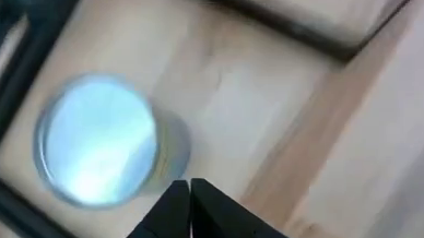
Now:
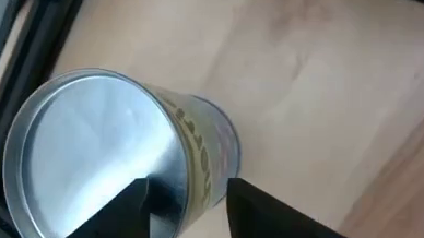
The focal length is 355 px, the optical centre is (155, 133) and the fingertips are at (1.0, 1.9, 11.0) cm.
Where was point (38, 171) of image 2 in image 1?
[54, 142]
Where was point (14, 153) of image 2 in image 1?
[37, 128]
